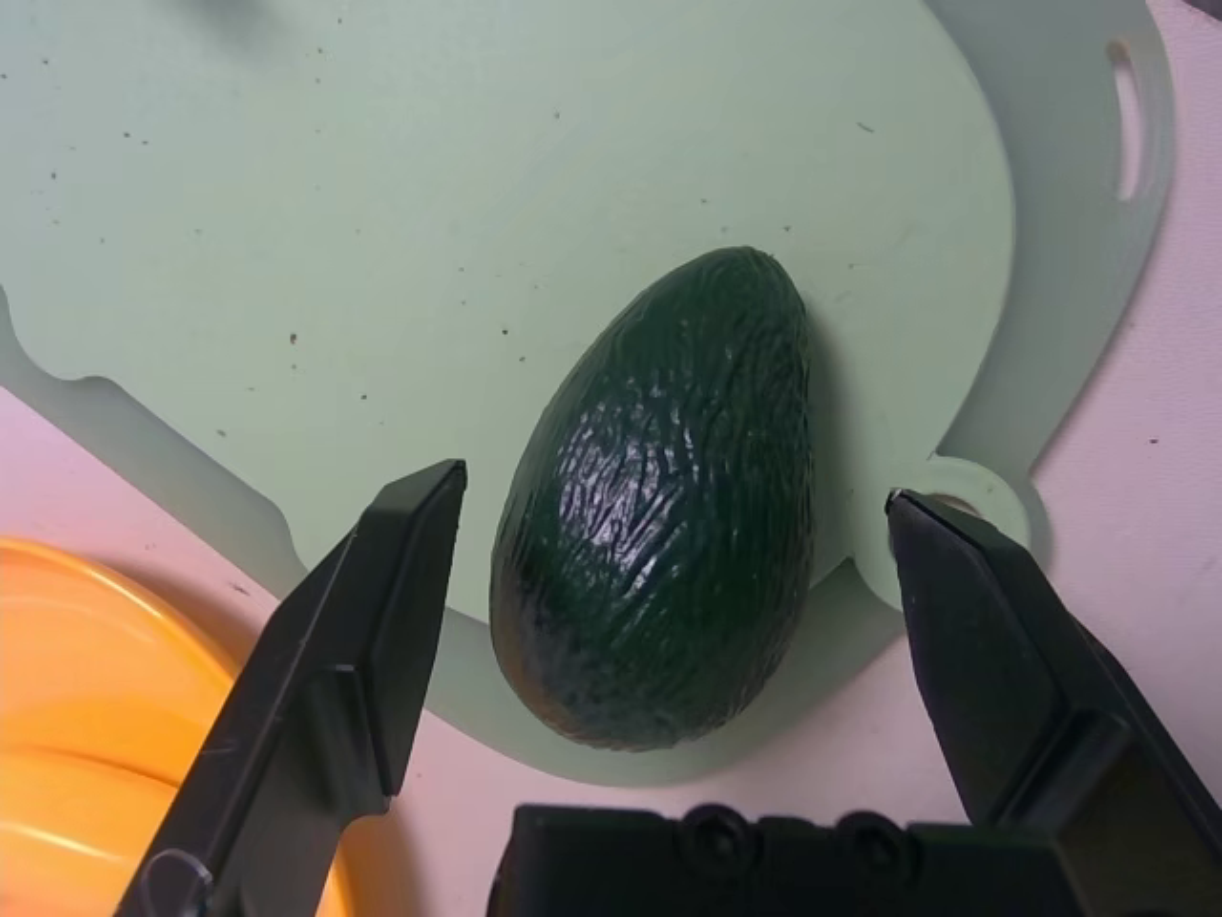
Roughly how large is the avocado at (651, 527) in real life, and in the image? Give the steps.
True size ≈ 8.6 cm
Edge pixels: (651, 287), (651, 749)
Apparent size = 749 − 287 = 462 px
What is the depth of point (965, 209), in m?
0.151
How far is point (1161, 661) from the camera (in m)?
0.156
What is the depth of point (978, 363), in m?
0.154
